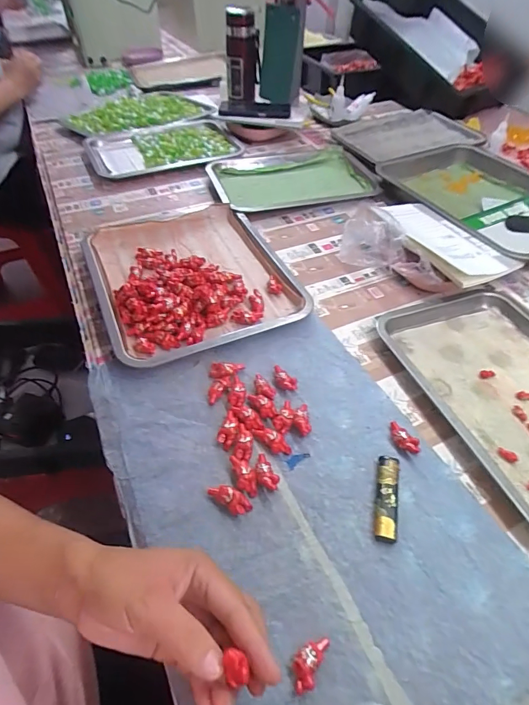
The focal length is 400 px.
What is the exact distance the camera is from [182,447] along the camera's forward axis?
1.367 ft

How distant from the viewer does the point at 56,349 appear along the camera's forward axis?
839 mm

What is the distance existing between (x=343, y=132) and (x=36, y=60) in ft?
3.499

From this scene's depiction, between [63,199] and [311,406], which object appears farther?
[63,199]

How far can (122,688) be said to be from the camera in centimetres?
38.1

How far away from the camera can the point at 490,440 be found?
0.426m

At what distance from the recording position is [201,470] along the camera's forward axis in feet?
1.315

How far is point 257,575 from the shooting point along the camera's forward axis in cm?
34.0

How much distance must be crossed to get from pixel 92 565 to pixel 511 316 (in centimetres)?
56.7

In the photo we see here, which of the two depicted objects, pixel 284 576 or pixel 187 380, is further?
pixel 187 380

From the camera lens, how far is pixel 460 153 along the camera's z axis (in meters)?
0.843

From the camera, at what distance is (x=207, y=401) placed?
451 mm

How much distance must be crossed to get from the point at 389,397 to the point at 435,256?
0.223 meters

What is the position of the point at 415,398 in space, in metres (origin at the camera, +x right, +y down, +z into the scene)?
(0.173, 0.052, 0.464)

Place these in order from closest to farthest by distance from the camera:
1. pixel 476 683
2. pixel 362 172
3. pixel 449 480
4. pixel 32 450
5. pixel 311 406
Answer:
pixel 476 683, pixel 449 480, pixel 311 406, pixel 32 450, pixel 362 172

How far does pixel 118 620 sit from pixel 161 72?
169.5 centimetres

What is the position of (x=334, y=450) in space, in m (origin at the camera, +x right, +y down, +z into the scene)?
(0.072, 0.101, 0.417)

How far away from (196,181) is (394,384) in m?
0.578

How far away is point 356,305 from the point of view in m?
0.568

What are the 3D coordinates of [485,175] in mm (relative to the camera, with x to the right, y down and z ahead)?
(443, -355, 810)

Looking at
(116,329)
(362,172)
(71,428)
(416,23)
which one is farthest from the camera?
(416,23)

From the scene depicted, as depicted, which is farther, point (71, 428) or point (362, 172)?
point (362, 172)

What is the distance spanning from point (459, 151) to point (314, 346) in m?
0.630
